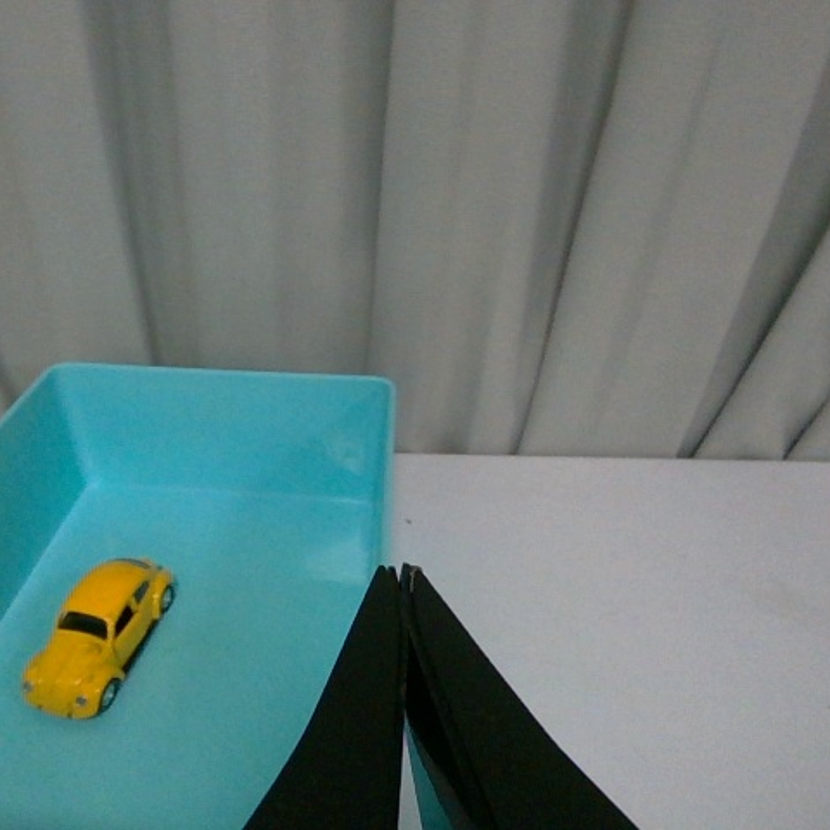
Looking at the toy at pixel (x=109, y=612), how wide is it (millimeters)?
46

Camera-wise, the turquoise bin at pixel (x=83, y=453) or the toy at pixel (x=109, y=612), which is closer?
toy

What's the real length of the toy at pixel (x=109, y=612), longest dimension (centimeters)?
9.4

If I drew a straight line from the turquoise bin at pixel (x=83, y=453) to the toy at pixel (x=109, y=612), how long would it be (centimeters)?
17.6

